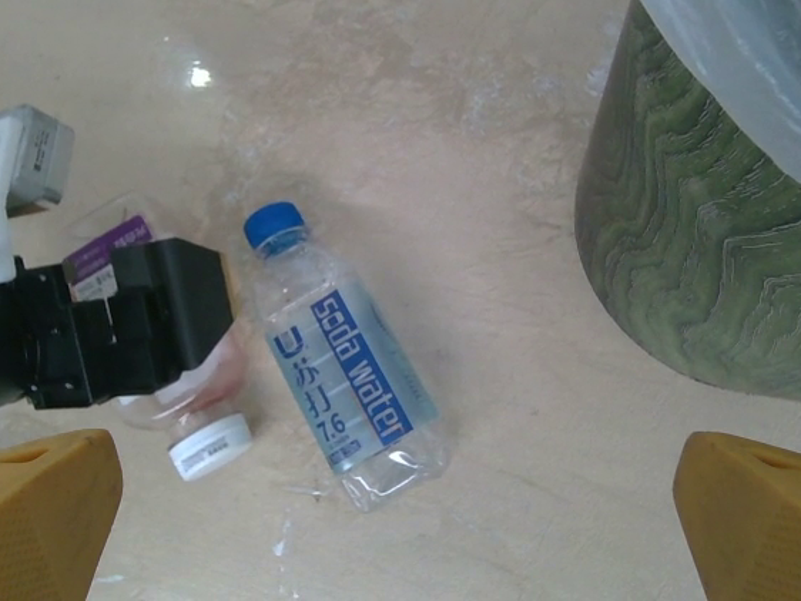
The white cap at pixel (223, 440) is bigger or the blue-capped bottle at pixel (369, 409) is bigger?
the blue-capped bottle
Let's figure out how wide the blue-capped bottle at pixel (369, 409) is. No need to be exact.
5 centimetres
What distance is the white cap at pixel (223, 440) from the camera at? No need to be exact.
28 centimetres
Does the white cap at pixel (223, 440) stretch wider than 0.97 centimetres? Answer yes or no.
yes
